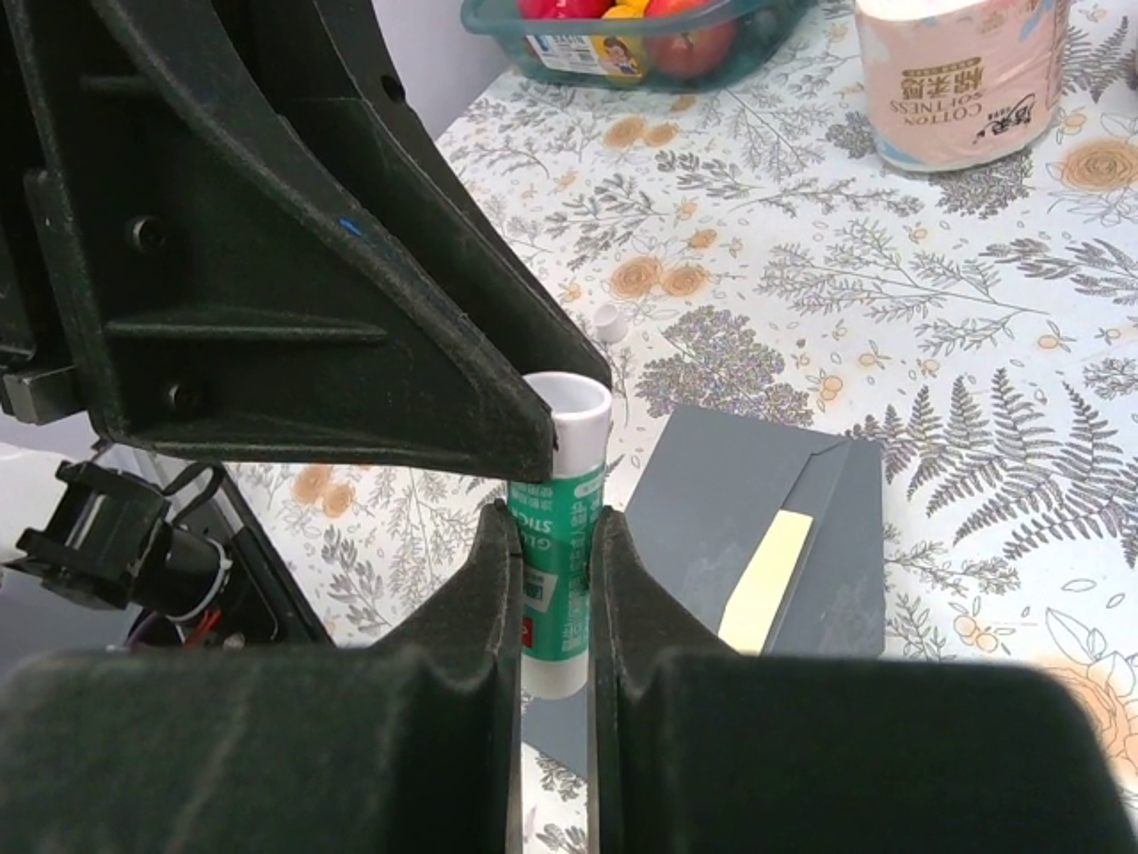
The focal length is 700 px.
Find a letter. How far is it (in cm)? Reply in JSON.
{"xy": [769, 579], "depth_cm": 36.0}
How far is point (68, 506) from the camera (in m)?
0.430
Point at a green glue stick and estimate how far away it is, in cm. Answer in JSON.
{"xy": [566, 543], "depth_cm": 13.2}
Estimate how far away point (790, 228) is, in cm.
47.9
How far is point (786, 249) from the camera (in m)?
0.471
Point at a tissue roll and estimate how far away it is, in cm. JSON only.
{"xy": [961, 72], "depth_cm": 38.4}
